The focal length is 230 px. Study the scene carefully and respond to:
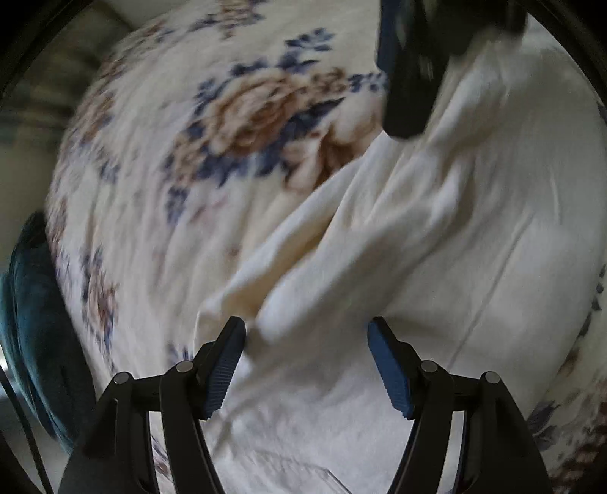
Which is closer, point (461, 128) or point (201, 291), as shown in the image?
point (461, 128)

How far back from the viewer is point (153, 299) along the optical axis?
24.5cm

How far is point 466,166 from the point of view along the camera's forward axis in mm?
123

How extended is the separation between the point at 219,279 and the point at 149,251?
0.418ft

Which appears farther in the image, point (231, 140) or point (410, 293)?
point (231, 140)

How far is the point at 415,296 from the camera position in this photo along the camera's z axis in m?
0.146

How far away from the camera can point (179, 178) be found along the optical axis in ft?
0.745

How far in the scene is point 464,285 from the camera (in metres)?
0.134

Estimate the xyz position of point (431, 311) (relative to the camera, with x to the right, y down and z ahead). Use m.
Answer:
(0.088, 0.038, 0.142)

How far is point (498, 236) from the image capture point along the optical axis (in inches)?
4.92

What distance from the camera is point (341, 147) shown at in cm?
17.1

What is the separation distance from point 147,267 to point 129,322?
116 mm

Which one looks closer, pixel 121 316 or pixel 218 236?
pixel 218 236

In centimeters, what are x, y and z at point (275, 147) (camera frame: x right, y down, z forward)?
(-2.6, -9.5, 18.7)

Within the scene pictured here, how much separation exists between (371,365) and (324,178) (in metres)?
0.148

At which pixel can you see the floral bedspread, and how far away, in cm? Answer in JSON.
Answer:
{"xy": [159, 160], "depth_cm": 24.4}

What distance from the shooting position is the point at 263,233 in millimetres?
190

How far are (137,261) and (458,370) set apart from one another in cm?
38.0

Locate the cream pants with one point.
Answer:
(436, 236)
